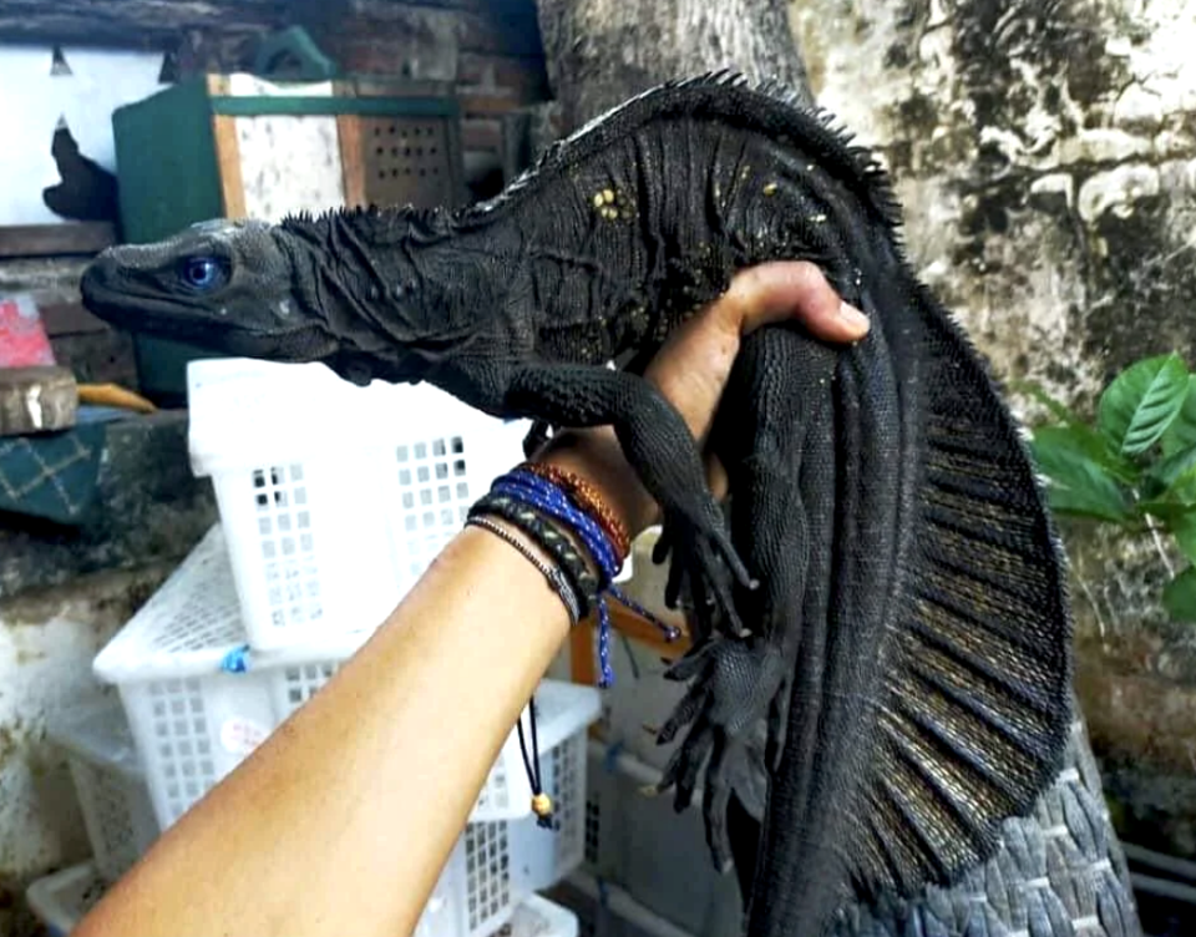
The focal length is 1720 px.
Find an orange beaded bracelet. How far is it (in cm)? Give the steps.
Pixel: (586, 502)
Edge pixels: (525, 462), (631, 545)
Apparent size = √((631 − 525)² + (545 − 462)²) = 135 px
True size ≈ 6.0 cm
Distance from the camera = focal length × true size ÷ apparent size = 1720 × 6.0 ÷ 135 = 76.4 cm
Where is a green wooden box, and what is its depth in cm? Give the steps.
Pixel: (274, 163)
Edge pixels: (122, 218), (456, 101)
Apparent size = √((456 − 122)² + (218 − 101)²) = 354 px
True size ≈ 30.6 cm
Distance from the camera = focal length × true size ÷ apparent size = 1720 × 30.6 ÷ 354 = 148.7 cm
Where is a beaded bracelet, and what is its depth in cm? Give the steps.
Pixel: (545, 542)
Edge pixels: (490, 492), (597, 593)
Apparent size = √((597 − 490)² + (593 − 492)²) = 147 px
True size ≈ 6.5 cm
Distance from the camera = focal length × true size ÷ apparent size = 1720 × 6.5 ÷ 147 = 76.1 cm
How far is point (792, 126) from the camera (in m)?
0.826
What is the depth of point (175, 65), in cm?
162.0
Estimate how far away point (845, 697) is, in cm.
81.3
